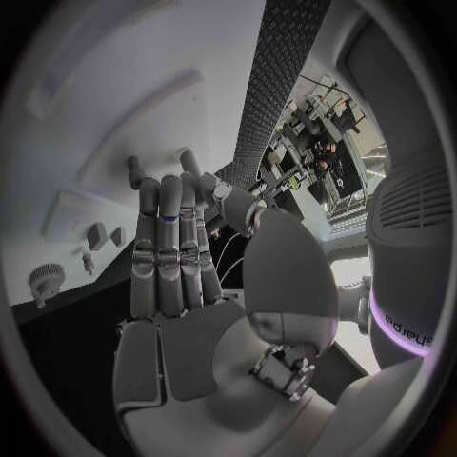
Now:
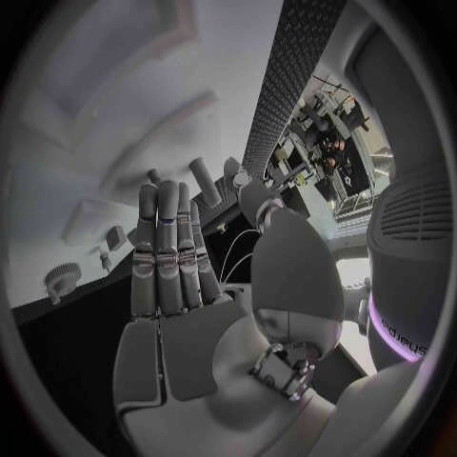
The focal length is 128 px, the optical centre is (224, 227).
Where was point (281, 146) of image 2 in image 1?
[273, 150]
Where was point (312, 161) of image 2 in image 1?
[305, 165]
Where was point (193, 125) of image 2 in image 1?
[178, 107]
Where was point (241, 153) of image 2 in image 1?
[232, 149]
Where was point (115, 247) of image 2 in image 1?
[96, 247]
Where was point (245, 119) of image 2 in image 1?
[234, 107]
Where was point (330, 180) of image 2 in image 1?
[323, 183]
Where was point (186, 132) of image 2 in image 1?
[169, 115]
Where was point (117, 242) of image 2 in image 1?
[98, 241]
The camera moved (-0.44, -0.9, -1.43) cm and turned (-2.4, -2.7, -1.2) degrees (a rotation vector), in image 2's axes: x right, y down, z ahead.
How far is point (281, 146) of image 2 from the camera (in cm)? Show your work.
Match in image 1: (273, 150)
Lens distortion: too large to triangulate
Estimated depth: about 110.1 cm
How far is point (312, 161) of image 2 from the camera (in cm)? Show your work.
Match in image 1: (305, 165)
Lens distortion: too large to triangulate
Estimated depth: about 187.1 cm
